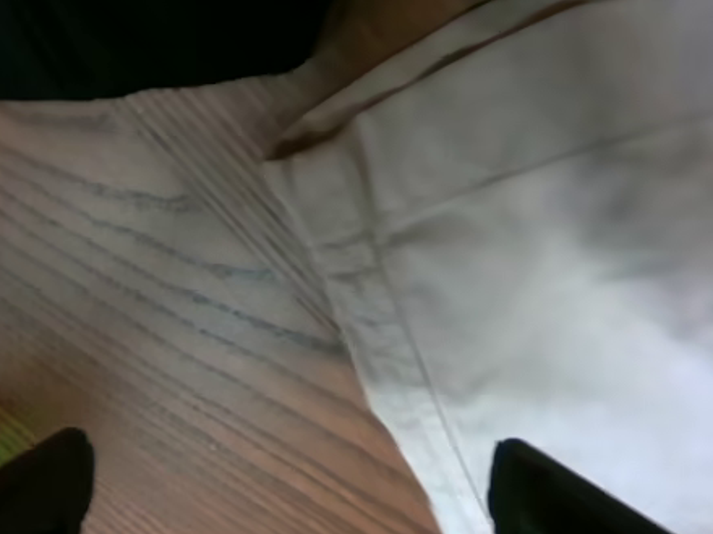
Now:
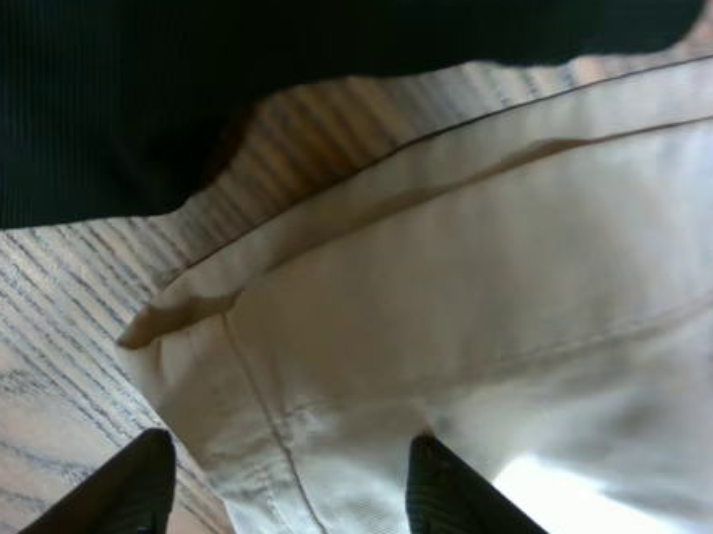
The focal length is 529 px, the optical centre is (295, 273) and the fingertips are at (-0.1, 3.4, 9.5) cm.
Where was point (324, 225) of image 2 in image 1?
[400, 77]
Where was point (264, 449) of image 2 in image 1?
[358, 243]
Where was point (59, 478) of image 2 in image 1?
[208, 276]
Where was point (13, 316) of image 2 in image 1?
[183, 155]
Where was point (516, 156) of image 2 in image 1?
[539, 13]
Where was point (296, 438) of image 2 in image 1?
[380, 236]
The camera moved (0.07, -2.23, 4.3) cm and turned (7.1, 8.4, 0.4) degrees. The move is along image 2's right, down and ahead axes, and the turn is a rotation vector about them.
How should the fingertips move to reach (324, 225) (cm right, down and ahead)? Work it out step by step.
In image 1: (400, 77)
Lens distortion: small
With the camera's turn undone = (400, 77) rotated by (-7.1, -8.4, -0.4) degrees = (318, 151)
Shift in y = 151 - 225 = -74 px
Pixels from centre = 151 - 273 = -122 px
Depth = (focal length · move down - pixels from centre · move ahead) / shift = (529 · (-2.23) - (-122) · 4.3) / (-74) = (-1179.67 - (-524.6)) / (-74) = -655.07 / (-74) = 8.9 cm
Right of the camera = (x - centre x) · depth / focal length = (324 - 295) · 8.9 / 529 = 0.5 cm
Down from the camera = (y - centre y) · depth / focal length = (225 - 273) · 8.9 / 529 = -0.8 cm
From the fingertips = (right, down, depth) - fingertips = (0.5, -0.8, 8.9) - (-0.1, 3.4, 9.5) = (0.6, -4.2, -0.6) cm
Would the fingertips close on that exact spot? no
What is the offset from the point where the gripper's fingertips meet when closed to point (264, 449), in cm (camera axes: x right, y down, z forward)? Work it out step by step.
In image 1: (358, 243)
Lens distortion: small
With the camera's turn undone = (358, 243) rotated by (-7.1, -8.4, -0.4) degrees = (280, 309)
Shift in y = 309 - 449 = -140 px
Pixels from centre = 309 - 273 = 36 px
Depth = (focal length · move down - pixels from centre · move ahead) / shift = (529 · (-2.23) - 36 · 4.3) / (-140) = (-1179.67 - 154.8) / (-140) = -1334.47 / (-140) = 9.5 cm
Right of the camera = (x - centre x) · depth / focal length = (264 - 295) · 9.5 / 529 = -0.6 cm
Down from the camera = (y - centre y) · depth / focal length = (449 - 273) · 9.5 / 529 = 3.2 cm
From the fingertips = (right, down, depth) - fingertips = (-0.6, 3.2, 9.5) - (-0.1, 3.4, 9.5) = (-0.5, -0.2, 0.0) cm
Would the fingertips close on that exact spot? yes
